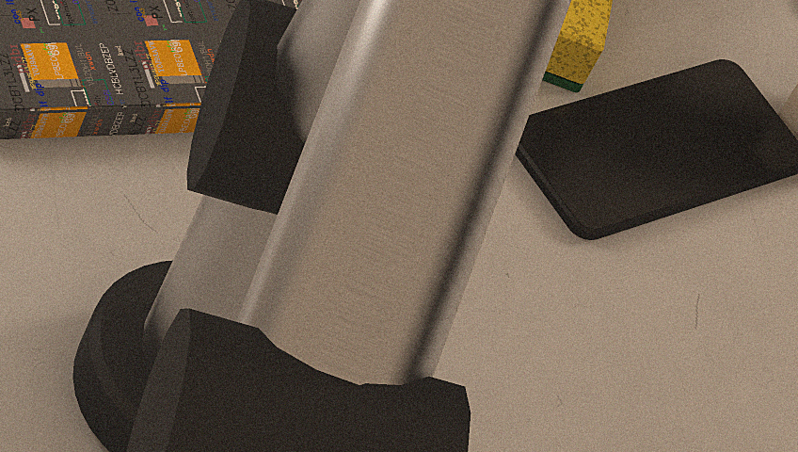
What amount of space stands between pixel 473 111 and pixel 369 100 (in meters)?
0.033

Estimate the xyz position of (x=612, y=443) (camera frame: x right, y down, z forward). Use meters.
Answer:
(0.100, 0.103, 1.579)

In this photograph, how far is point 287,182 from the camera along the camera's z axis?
133.9cm

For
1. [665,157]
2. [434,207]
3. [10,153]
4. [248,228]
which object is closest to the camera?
[434,207]

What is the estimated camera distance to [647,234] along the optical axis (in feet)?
5.492

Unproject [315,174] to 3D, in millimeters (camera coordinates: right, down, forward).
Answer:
(-26, -16, 1047)

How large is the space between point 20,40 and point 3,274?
0.127 metres

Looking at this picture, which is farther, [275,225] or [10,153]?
[10,153]

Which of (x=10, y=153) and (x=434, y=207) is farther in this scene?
(x=10, y=153)

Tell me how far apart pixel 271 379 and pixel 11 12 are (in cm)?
61.9

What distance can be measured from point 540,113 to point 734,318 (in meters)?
0.143

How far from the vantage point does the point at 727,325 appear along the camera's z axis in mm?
1653

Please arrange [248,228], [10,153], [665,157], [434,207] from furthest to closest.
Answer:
1. [665,157]
2. [10,153]
3. [248,228]
4. [434,207]

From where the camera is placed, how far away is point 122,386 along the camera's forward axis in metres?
1.457

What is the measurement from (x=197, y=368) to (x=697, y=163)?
738mm

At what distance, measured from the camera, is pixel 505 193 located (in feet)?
5.443

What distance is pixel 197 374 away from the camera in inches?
39.44

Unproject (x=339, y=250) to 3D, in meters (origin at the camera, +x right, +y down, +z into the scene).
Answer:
(-0.018, 0.008, 1.031)

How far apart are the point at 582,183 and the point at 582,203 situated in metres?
0.014

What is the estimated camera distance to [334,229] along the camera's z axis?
1033 millimetres

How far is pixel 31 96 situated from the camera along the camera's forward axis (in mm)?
1564

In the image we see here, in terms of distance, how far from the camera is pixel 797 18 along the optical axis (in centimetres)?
181.6

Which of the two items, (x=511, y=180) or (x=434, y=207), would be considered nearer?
(x=434, y=207)
